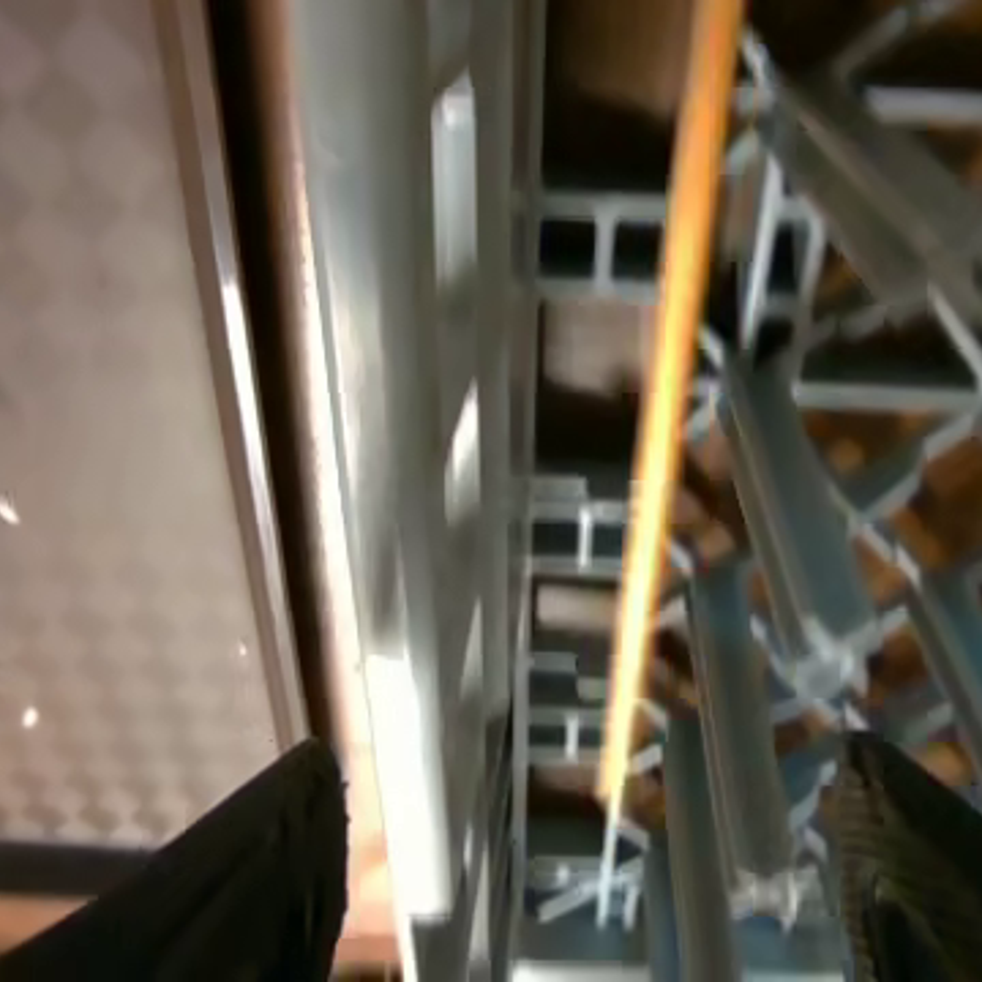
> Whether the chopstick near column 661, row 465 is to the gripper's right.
yes
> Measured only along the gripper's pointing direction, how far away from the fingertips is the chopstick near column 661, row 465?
98 mm
